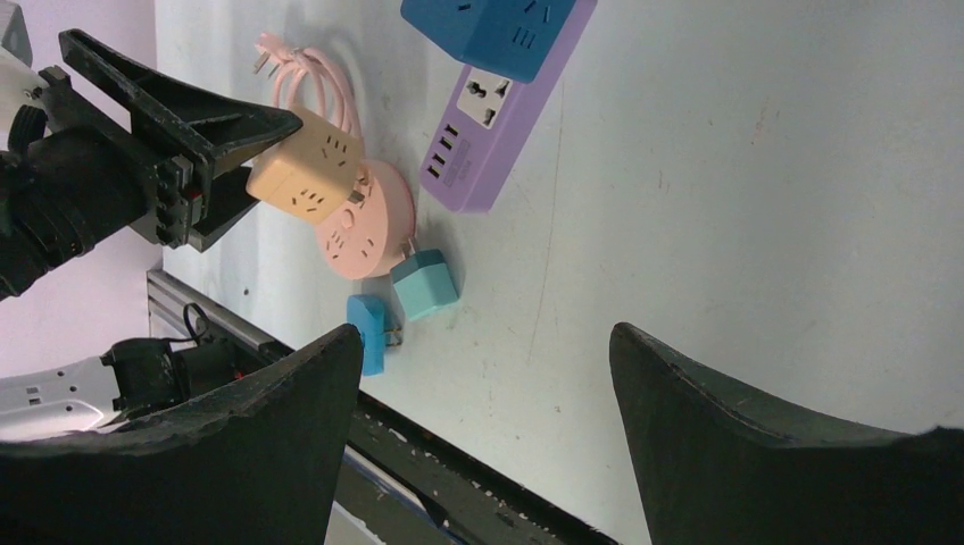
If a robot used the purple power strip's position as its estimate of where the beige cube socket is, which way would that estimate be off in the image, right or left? right
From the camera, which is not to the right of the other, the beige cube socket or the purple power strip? the beige cube socket
